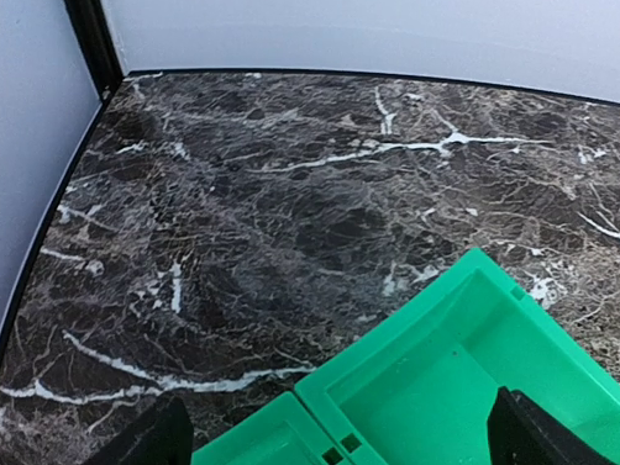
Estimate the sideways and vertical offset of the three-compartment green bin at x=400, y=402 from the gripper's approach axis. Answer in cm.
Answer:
right 3.9, down 12.2
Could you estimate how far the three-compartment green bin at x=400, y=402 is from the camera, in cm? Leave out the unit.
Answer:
23.5
